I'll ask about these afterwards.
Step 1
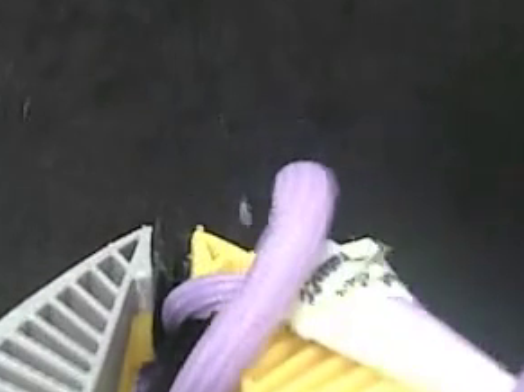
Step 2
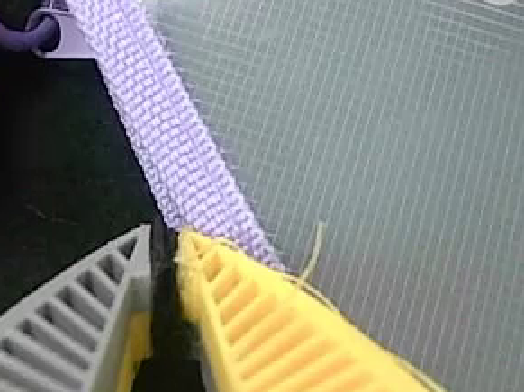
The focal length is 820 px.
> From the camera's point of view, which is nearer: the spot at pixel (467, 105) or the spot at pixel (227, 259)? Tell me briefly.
Looks like the spot at pixel (227, 259).
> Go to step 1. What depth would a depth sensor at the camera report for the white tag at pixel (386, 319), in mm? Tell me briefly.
Close to 103mm.
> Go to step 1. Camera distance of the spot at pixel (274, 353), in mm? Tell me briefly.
The depth is 107mm.
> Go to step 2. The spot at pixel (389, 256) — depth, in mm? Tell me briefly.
That's 153mm.
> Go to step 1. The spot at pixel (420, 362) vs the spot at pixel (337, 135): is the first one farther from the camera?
No
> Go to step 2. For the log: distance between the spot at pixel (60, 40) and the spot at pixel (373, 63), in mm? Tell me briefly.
Looks like 63mm.
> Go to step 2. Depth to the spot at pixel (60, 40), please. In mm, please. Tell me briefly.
161mm or so.
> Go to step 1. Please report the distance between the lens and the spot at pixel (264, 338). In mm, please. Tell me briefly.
104mm, roughly.
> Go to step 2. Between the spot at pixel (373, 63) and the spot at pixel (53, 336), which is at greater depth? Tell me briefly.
The spot at pixel (373, 63), by depth.
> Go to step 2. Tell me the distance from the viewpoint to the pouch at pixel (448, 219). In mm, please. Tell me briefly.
It's 155mm away.
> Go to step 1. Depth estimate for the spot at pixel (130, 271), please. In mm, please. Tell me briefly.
Roughly 122mm.
